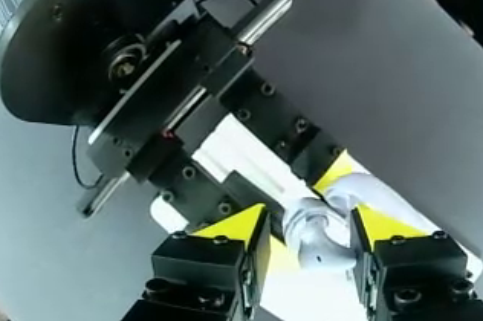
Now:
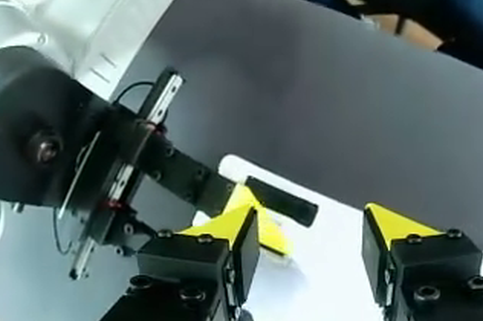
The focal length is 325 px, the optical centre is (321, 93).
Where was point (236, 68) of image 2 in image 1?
out of view
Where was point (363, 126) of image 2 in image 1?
[398, 92]
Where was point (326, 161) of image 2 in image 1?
[355, 115]
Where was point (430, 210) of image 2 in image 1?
[433, 192]
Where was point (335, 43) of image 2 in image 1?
[394, 3]
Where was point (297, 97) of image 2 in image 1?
[344, 42]
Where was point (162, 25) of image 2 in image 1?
out of view
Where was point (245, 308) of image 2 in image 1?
hidden
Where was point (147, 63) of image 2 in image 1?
out of view
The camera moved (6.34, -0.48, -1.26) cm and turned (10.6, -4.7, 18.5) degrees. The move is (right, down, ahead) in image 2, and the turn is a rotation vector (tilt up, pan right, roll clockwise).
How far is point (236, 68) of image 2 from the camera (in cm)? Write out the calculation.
In image 1: out of view, so can't triangulate
Depth by eye: about 33.7 cm
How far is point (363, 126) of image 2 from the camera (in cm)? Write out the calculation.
In image 1: (398, 92)
Lens distortion: small
Without the rotation = (398, 92) rotated by (-10.6, 4.7, -18.5) degrees = (433, 123)
Disparity in x = 433 - 363 = 70 px
Pixels from centre = 433 - 321 = 112 px
Depth = (focal length * move right - pixels from centre * move ahead) / disparity = (325 * 6.34 - 112 * (-1.26)) / 70 = (2060.5 - (-141.12)) / 70 = 2201.62 / 70 = 31.5 cm
